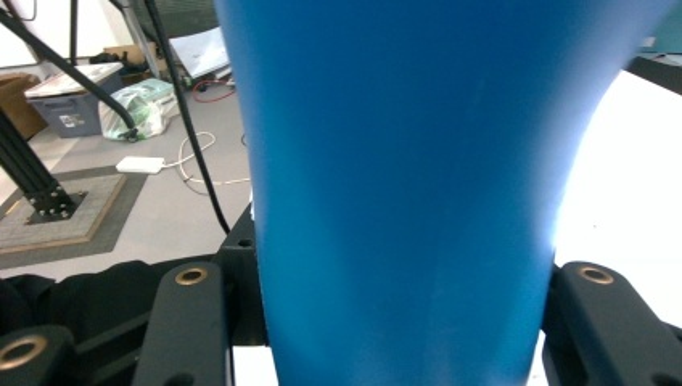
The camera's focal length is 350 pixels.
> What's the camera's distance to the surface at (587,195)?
~0.318 m
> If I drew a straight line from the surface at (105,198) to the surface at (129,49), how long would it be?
~1.836 m
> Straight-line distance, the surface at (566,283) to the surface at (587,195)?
~0.306 m
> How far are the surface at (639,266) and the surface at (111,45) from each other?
~3.720 m
